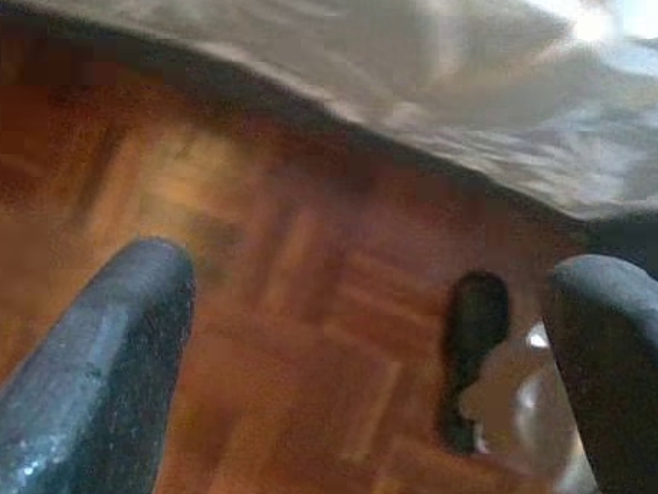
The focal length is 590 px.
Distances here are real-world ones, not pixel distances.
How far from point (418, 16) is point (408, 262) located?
40.9cm

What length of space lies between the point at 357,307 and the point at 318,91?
0.317m

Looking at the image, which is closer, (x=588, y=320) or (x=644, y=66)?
(x=588, y=320)

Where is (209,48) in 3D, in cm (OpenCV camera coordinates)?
(-9.4, -15.5, 45.0)

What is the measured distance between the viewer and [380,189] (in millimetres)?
699

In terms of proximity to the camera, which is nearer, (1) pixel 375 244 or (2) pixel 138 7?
(2) pixel 138 7

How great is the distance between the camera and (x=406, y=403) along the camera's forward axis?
2.305 ft

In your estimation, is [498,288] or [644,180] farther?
[498,288]

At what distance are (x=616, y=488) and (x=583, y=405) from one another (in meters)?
0.013

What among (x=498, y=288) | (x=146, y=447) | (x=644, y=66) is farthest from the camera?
(x=498, y=288)

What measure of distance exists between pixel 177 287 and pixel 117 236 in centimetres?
64.3

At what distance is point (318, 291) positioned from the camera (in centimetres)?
70.0

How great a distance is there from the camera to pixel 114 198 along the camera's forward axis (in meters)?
0.690

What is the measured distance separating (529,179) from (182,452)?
50.8cm

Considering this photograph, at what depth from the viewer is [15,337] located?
26.90 inches

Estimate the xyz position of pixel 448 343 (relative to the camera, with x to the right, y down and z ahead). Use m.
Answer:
(0.143, 0.117, 0.703)

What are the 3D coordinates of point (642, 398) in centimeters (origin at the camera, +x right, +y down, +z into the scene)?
(4.0, 1.9, 7.3)

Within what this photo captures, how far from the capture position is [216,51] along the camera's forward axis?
45.2 cm

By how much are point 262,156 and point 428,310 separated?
27.3cm

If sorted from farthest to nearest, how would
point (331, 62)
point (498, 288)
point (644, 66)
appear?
point (498, 288) → point (331, 62) → point (644, 66)

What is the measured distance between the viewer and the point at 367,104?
0.437 meters

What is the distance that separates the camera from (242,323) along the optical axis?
2.288 feet

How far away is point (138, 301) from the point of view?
0.250 feet
